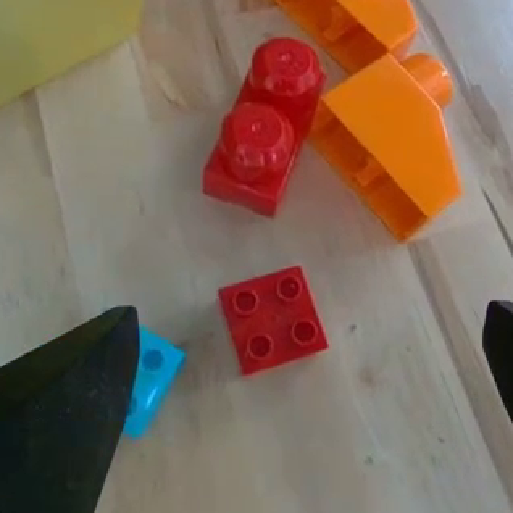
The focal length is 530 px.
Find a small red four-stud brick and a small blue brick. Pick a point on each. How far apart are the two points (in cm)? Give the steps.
Small red four-stud brick: at (270, 320), depth ≈ 18.5 cm
Small blue brick: at (152, 379), depth ≈ 17.3 cm
Gap in the image plane ≈ 4.3 cm
Depth gap = 18.5 − 17.3 = 1.2 cm
Straight-line distance = √(gap in the image plane² + depth gap²) = √(4.3² + 1.2²) = 4.5 cm
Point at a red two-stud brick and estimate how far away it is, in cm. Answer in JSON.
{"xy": [263, 126], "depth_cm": 18.9}
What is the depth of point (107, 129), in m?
0.223
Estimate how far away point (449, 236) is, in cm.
22.4
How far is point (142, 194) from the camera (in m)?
0.215
